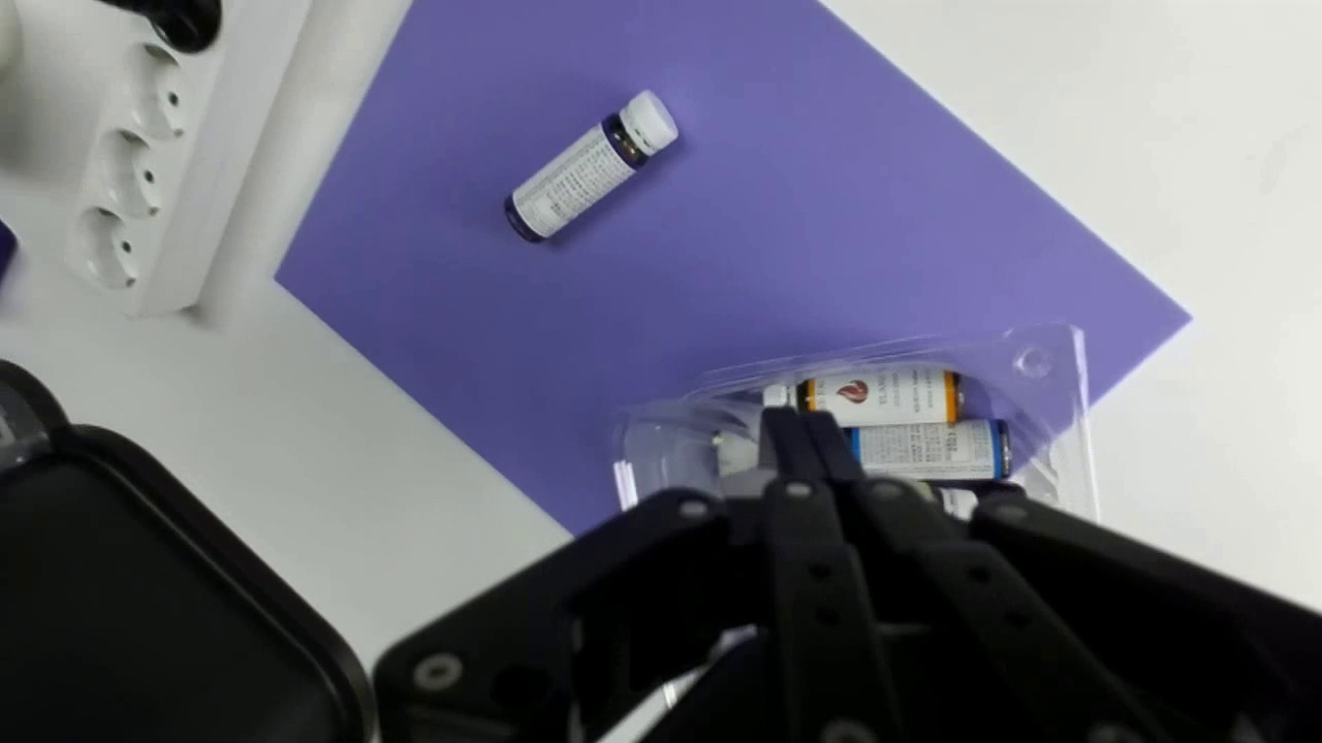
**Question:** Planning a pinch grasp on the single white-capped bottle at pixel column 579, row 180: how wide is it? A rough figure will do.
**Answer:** 1 inch.

